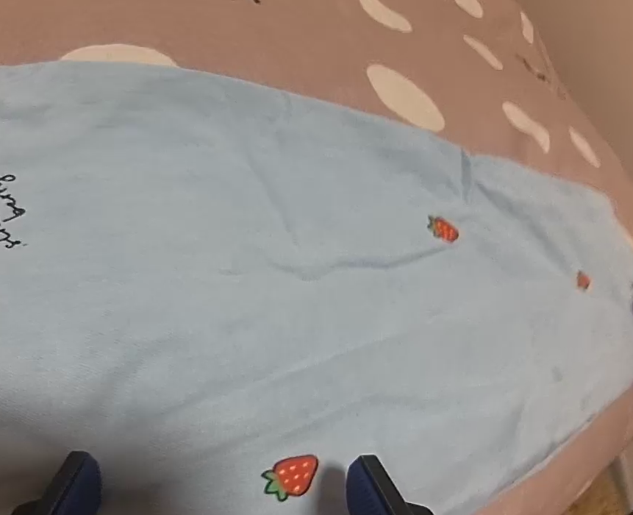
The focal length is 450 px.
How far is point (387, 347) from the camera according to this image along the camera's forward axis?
163 mm

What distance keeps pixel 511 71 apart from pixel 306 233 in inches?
21.93

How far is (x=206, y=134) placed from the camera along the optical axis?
18.4 centimetres

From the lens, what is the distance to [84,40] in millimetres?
198

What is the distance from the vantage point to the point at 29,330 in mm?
106

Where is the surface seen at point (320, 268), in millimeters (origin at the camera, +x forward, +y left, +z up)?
(169, -2, -4)

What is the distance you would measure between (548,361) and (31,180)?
0.818ft

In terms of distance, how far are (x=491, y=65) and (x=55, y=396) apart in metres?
0.598

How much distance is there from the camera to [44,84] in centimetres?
13.9

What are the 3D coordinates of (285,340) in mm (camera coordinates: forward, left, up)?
(144, 10, -27)

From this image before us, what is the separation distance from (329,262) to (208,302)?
53 mm

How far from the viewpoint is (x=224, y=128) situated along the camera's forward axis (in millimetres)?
191

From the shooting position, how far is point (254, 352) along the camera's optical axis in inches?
5.37

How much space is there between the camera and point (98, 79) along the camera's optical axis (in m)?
0.151

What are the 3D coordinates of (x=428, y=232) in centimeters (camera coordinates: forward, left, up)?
(21.8, -5.5, 1.4)

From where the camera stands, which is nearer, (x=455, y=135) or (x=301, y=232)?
(x=301, y=232)

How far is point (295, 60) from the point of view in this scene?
0.271 meters

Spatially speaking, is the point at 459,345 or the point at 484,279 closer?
the point at 459,345

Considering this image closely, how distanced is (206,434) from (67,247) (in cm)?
7.2

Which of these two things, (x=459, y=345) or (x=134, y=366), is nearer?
(x=134, y=366)

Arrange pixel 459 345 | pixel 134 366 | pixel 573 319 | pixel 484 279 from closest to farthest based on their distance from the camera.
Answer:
pixel 134 366 < pixel 459 345 < pixel 484 279 < pixel 573 319

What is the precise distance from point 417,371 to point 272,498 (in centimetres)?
7.6

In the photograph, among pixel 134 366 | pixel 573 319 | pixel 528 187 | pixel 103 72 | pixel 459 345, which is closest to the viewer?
pixel 134 366
